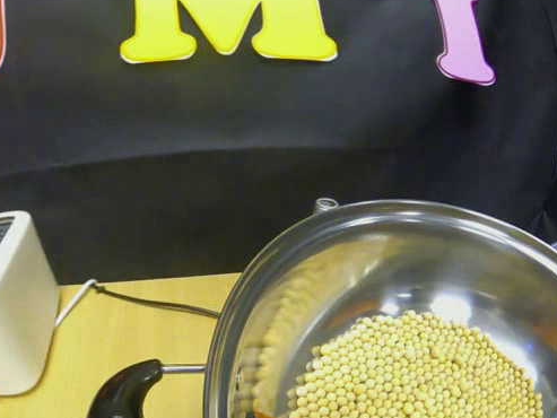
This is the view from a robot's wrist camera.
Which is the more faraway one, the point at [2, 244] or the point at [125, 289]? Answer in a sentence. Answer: I think the point at [125, 289].
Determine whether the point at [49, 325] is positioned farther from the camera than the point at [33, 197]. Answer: no
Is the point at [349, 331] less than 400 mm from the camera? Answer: yes
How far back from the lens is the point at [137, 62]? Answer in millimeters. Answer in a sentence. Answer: I'd estimate 475 mm.
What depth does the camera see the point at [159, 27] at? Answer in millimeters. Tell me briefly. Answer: Approximately 466 mm.
